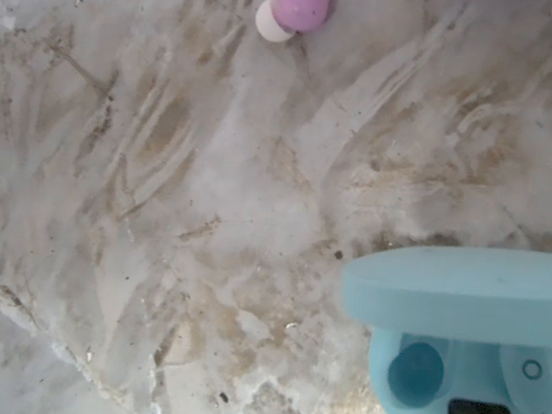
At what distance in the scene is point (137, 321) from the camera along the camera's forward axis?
0.181 metres

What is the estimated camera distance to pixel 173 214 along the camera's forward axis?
171 millimetres

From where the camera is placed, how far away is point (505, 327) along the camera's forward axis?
0.223 ft

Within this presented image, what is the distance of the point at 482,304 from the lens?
0.069 m

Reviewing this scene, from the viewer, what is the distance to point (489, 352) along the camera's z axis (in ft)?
0.333

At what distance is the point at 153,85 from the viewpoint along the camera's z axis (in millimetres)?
173

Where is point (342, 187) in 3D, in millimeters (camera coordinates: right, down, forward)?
(21, -6, 138)

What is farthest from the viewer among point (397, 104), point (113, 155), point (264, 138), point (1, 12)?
point (1, 12)

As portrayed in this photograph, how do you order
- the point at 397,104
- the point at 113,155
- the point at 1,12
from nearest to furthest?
1. the point at 397,104
2. the point at 113,155
3. the point at 1,12

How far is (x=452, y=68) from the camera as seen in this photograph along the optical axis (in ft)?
0.389

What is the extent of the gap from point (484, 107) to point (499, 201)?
0.083ft

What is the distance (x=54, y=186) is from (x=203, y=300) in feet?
0.256

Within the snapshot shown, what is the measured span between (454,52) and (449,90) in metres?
0.010

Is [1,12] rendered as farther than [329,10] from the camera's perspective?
Yes

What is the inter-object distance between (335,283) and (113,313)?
0.091 meters

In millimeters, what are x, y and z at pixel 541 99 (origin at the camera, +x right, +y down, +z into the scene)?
(72, -28, 107)

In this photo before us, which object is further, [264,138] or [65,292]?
[65,292]

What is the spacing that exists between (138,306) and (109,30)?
0.096 m

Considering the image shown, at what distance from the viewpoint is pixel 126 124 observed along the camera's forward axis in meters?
0.180

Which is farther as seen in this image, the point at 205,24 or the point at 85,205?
the point at 85,205

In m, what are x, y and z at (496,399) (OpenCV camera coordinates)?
(0.054, 0.045, 0.100)

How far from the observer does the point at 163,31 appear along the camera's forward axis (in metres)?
0.170

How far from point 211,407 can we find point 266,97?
0.336 feet
